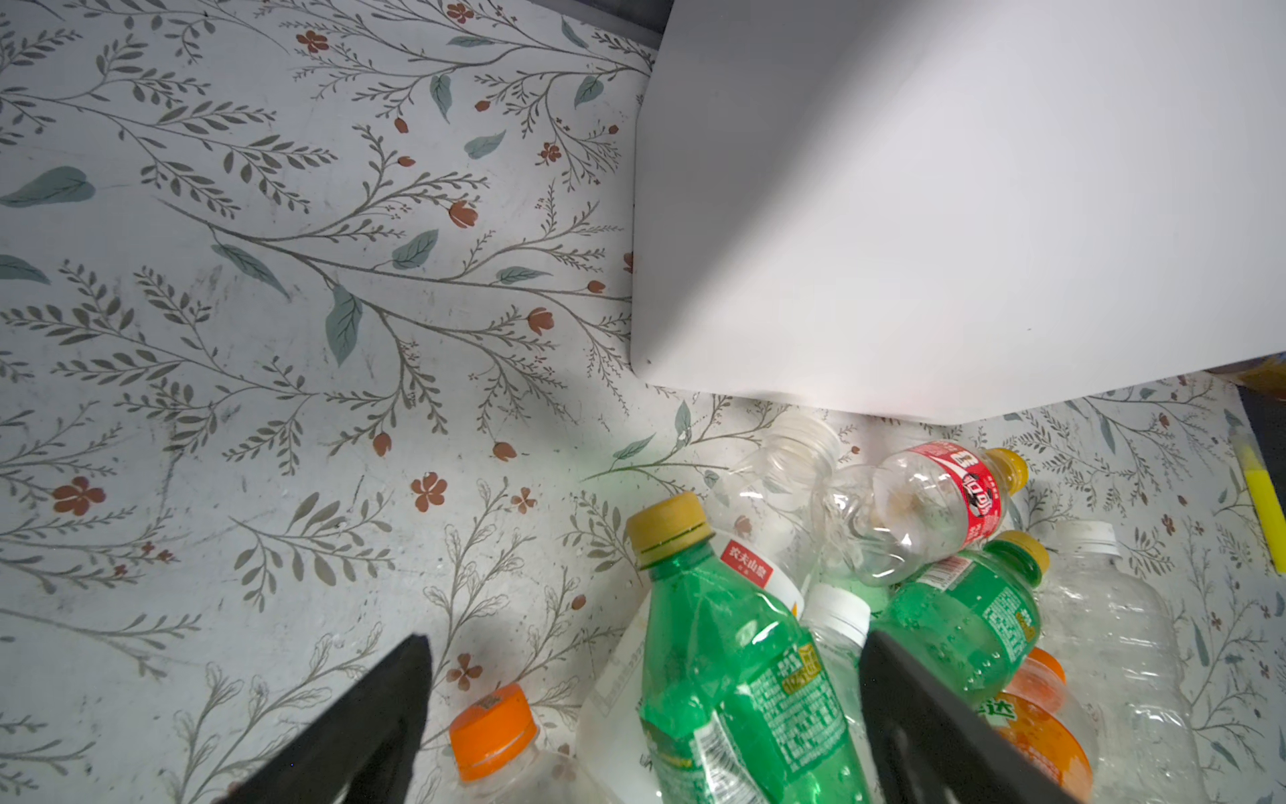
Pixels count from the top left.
Operator: If the orange cap seen at (493, 729) slides right in the image, does the sideways gap between it and the green bottle seen at (739, 713) get smaller?
Robot: yes
Operator: Tap the green bottle seen at (739, 713) on its side nearest the orange cap seen at (493, 729). Does it scoot right or left as the camera sees it?
Robot: right
